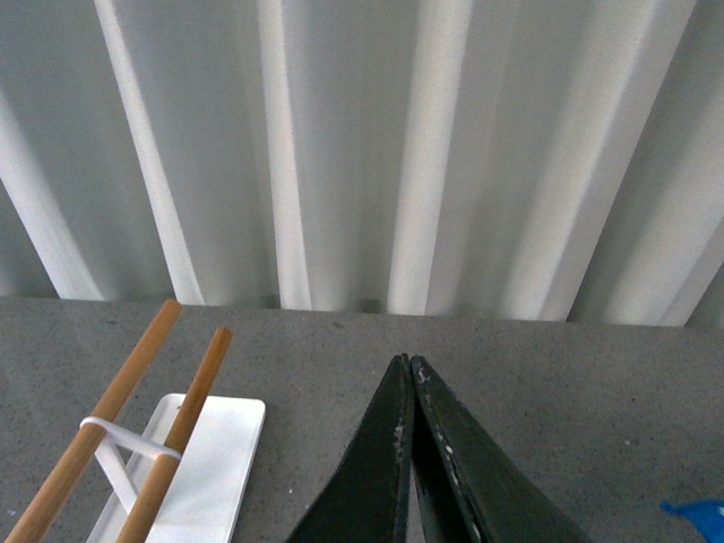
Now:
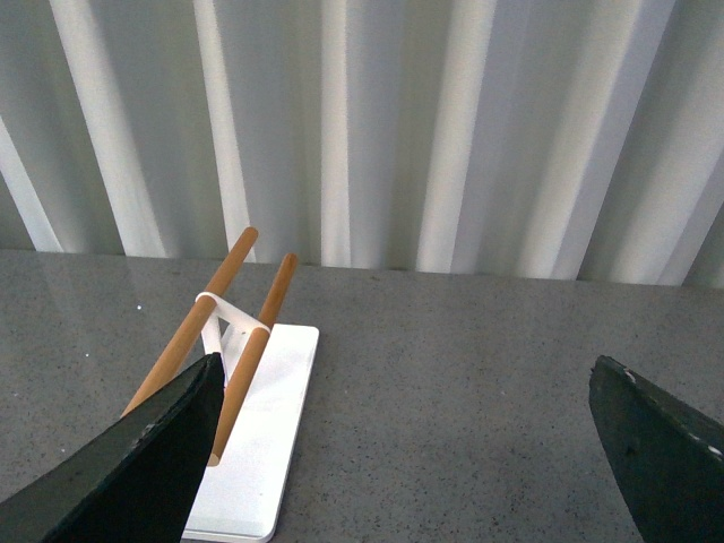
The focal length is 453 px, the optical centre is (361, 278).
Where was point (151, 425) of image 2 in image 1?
on the gripper
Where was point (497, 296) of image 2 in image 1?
[476, 347]
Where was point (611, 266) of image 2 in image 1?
[608, 304]
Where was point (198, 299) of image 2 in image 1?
[82, 427]
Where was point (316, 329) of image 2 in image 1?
[262, 403]
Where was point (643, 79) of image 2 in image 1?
[649, 105]
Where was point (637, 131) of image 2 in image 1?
[640, 161]
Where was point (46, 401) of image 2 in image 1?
out of view
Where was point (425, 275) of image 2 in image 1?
[396, 319]
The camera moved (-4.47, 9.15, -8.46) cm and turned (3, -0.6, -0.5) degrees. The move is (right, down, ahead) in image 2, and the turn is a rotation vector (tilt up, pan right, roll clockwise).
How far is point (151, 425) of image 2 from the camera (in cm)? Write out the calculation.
Match in image 1: it moves with the camera, so can't triangulate
Estimated depth ≈ 7.4 cm
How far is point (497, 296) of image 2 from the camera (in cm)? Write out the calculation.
Match in image 1: (476, 347)
Lens distortion: small
Without the rotation = (476, 347) rotated by (-3, 0.6, 0.5) degrees = (481, 373)
Shift in y = 373 − 296 = 77 px
Pixels from centre = 373 − 278 = 95 px
Depth = (focal length × move down − pixels from centre × move ahead) / shift = (453 × 9.15 − 95 × (-8.46)) / 77 = (4144.95 − (-803.7)) / 77 = 4948.65 / 77 = 64.3 cm
